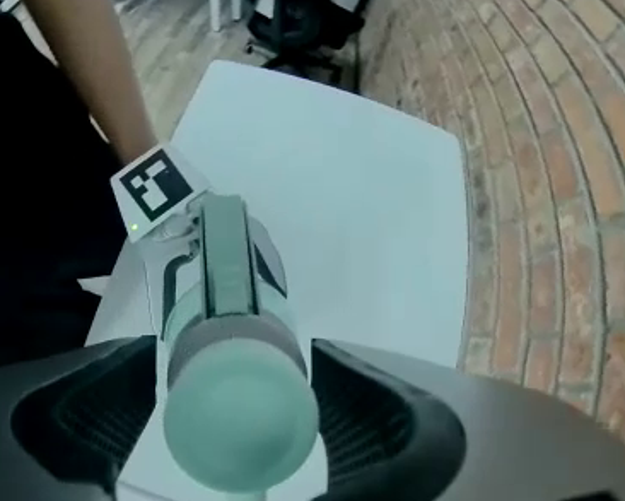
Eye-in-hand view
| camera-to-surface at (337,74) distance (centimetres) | 144.5 |
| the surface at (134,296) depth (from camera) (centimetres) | 30.3 |
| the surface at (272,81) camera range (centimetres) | 46.6 |
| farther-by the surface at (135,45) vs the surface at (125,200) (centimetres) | 97.9 |
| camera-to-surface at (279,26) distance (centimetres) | 91.4 |
